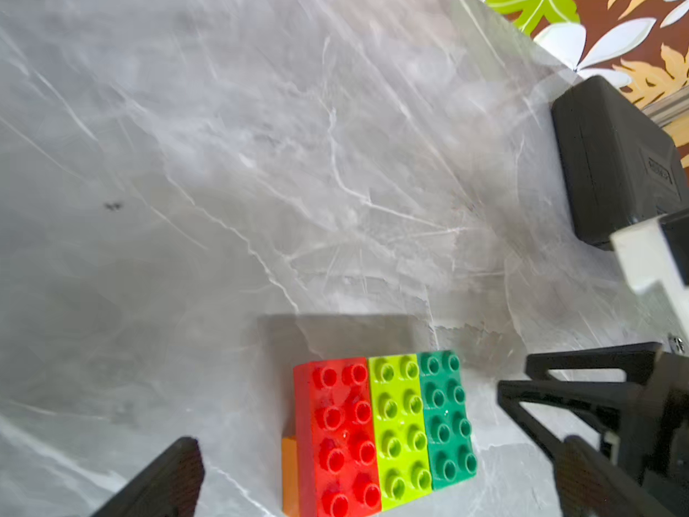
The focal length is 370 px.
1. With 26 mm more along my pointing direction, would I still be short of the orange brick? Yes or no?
yes
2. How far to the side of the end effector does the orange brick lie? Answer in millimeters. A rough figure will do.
left: 42 mm
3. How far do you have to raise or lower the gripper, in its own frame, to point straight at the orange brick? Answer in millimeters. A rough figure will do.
down: 81 mm
